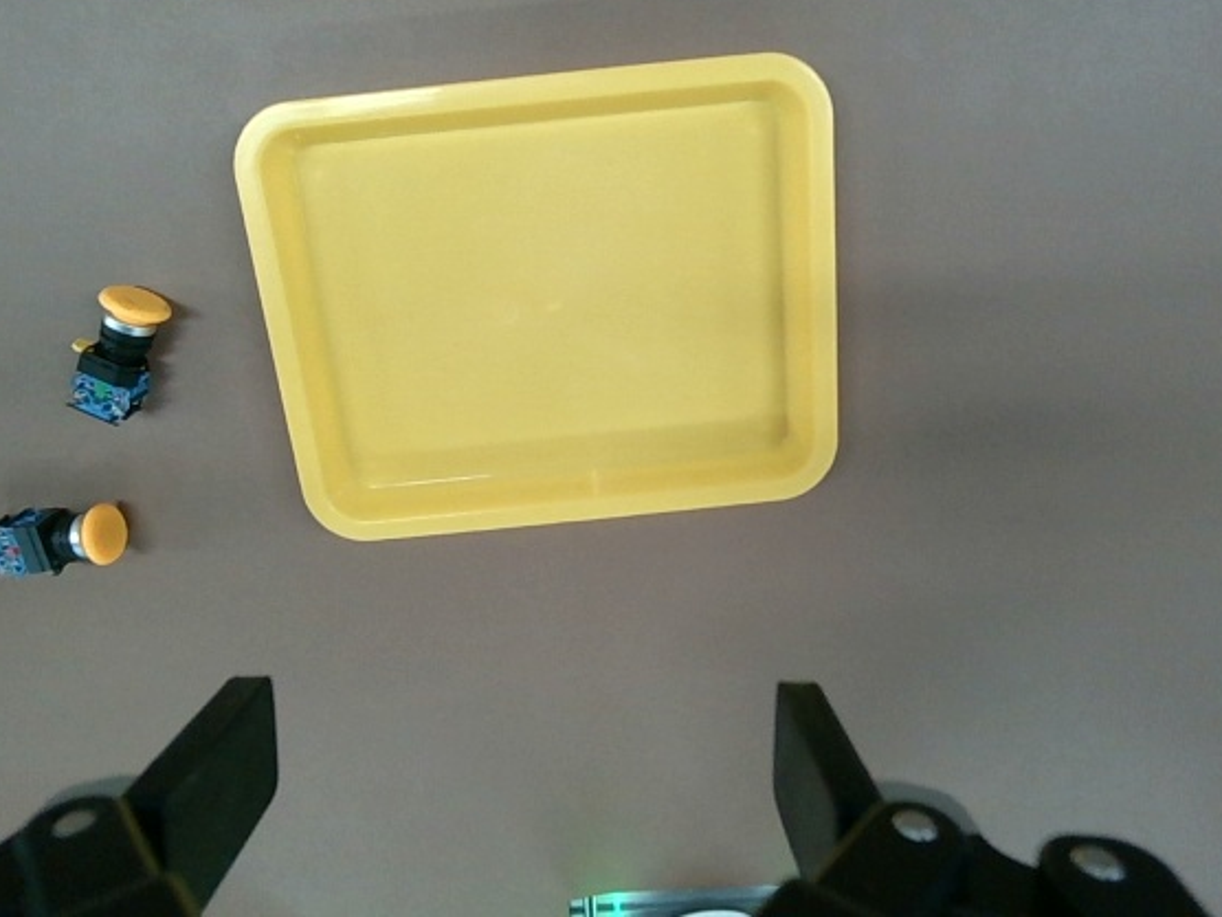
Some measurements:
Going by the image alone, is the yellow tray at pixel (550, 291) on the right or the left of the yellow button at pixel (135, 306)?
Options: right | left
right
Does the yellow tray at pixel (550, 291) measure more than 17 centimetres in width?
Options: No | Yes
Yes
